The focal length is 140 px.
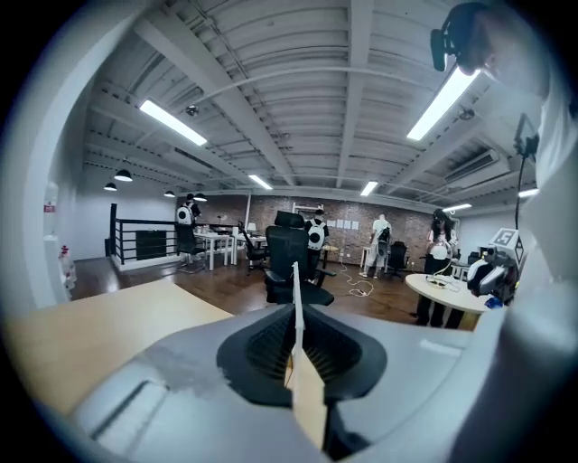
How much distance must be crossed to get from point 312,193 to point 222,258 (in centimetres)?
360.4

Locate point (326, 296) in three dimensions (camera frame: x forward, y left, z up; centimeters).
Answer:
(113.2, -30.0, -54.2)

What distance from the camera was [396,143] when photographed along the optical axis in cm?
189.5

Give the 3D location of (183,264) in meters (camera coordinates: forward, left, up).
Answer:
(2.640, 2.519, -0.684)

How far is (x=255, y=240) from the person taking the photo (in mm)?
3223

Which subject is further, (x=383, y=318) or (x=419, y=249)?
(x=419, y=249)

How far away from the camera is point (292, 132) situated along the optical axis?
2.29m

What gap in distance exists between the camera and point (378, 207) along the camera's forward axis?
14.017 feet

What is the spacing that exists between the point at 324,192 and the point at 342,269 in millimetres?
2660

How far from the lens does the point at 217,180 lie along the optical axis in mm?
4673

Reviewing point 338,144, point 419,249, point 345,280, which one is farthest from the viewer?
point 419,249

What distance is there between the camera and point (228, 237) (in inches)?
122.97

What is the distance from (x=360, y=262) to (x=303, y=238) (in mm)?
3745

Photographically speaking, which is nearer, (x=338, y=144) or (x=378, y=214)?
(x=338, y=144)

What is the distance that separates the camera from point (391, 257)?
3.43 metres

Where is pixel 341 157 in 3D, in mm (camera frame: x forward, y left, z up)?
(2493, -1007, 1584)

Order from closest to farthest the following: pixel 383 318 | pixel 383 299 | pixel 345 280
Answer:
1. pixel 383 318
2. pixel 383 299
3. pixel 345 280

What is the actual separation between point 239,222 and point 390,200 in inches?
188.30

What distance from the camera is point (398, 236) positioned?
4.05 metres

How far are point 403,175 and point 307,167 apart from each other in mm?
2567

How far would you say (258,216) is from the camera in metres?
5.04

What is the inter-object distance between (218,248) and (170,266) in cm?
195.0

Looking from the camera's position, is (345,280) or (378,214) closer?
(345,280)
